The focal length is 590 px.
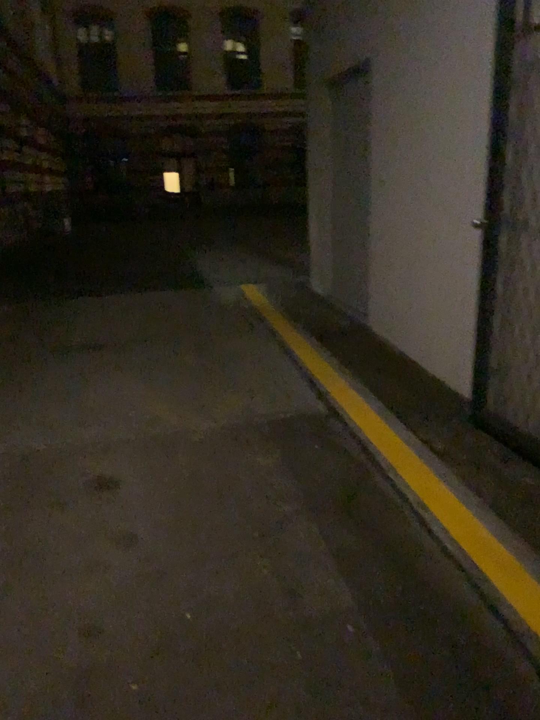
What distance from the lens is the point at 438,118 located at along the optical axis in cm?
368

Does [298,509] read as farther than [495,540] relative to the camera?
Yes

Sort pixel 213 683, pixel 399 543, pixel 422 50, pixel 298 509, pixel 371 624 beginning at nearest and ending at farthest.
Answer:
1. pixel 213 683
2. pixel 371 624
3. pixel 399 543
4. pixel 298 509
5. pixel 422 50

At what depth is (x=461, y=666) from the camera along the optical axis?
181 cm

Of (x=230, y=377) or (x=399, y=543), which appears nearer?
(x=399, y=543)

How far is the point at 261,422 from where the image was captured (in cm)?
361

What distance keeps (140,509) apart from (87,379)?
1909 millimetres

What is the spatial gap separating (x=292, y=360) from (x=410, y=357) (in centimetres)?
89

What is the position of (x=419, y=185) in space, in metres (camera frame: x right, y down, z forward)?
(1.02, -1.13, 4.03)

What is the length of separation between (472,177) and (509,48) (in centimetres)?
67

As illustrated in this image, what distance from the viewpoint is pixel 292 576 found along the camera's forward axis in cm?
224

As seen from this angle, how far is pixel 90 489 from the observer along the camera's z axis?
292 centimetres

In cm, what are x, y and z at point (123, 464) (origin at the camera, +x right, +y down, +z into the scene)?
(-77, 60, 316)

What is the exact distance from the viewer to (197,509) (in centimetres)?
272

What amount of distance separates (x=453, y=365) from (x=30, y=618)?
271 centimetres

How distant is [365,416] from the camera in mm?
3449

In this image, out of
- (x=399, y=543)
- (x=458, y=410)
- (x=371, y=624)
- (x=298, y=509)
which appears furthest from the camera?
(x=458, y=410)

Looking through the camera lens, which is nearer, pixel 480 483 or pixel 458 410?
pixel 480 483

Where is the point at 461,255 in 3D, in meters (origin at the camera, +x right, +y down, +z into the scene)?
(1.15, -0.58, 3.56)

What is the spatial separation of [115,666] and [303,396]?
7.58 feet

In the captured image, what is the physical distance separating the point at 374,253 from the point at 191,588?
345 centimetres

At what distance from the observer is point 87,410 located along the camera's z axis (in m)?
3.87

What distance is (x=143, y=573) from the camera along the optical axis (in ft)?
7.50
